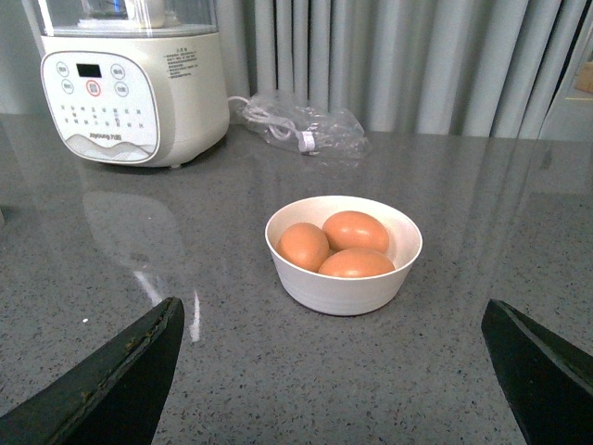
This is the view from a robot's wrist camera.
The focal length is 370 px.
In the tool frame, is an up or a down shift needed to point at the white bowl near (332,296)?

Down.

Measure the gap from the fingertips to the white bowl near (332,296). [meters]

0.152 m.

